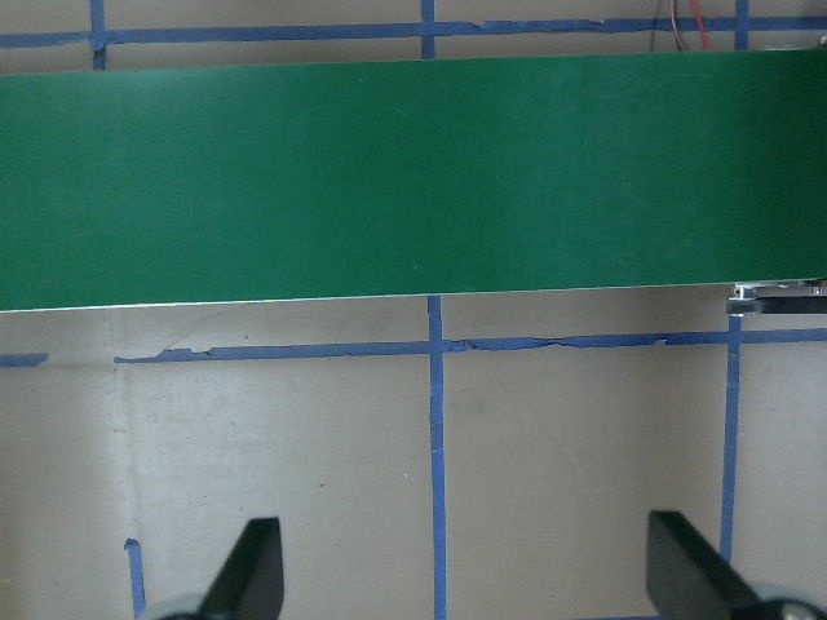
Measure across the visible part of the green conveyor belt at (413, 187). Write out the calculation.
True span ≈ 14.8 cm
Edges: (409, 62), (417, 293)
Apparent span = √((417 − 409)² + (293 − 62)²) = 231 px
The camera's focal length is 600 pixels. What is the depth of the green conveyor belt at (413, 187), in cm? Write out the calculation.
Distance from the camera = focal length × true span ÷ apparent span = 600 × 14.8 ÷ 231 = 38.4 cm
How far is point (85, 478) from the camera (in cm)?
47.9
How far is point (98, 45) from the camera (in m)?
0.443
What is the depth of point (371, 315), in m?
0.470
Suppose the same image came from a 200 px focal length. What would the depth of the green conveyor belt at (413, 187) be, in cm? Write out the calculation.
Distance from the camera = focal length × true span ÷ apparent span = 200 × 14.8 ÷ 231 = 12.8 cm
